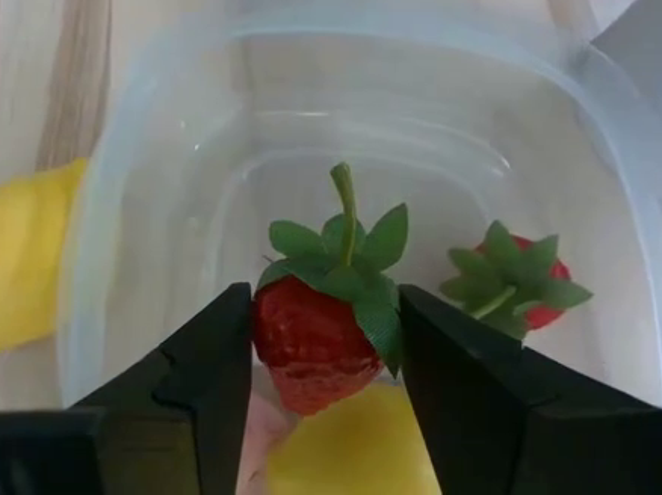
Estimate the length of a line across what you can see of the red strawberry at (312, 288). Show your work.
Actual size ≈ 2.8 cm
Edge pixels: (257, 285), (395, 293)
Size in pixels = √((395 − 257)² + (293 − 285)²) = 138 px
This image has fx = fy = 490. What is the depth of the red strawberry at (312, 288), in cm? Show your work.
Depth = focal length × actual size ÷ size in pixels = 490 × 2.8 ÷ 138 = 9.9 cm
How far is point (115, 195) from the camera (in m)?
0.13
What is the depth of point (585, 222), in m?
0.17
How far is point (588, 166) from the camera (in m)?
0.17
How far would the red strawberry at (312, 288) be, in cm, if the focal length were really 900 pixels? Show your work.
Depth = focal length × actual size ÷ size in pixels = 900 × 2.8 ÷ 138 = 18.3 cm
